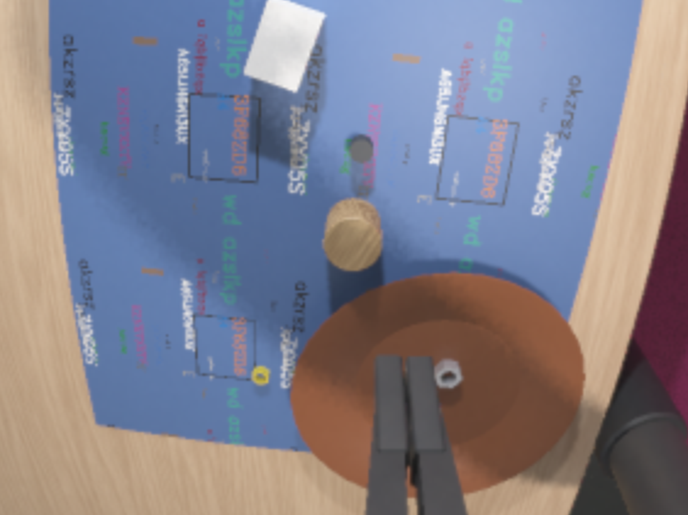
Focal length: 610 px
distance from the plate located at (489, 399) to the block located at (284, 42) is roughly 0.322 m
Of the two, the cylinder located at (352, 235) and the nut located at (447, 379), the one nearest the camera is the cylinder.
From the viewpoint of this photo, the block located at (284, 42) is 0.339 m away.
The direct distance between the point at (147, 440) and the cap located at (362, 150) works out to 0.338 m.
Between the cap located at (362, 150) and the plate located at (489, 399), the more distant from the lens is the plate.
A straight line from the point at (423, 269) to the cylinder located at (352, 235) would be 0.074 m long.
The z-distance from the camera to the point at (147, 440) is 0.529 m.
In camera coordinates, the point at (376, 267) has a depth of 0.437 m.
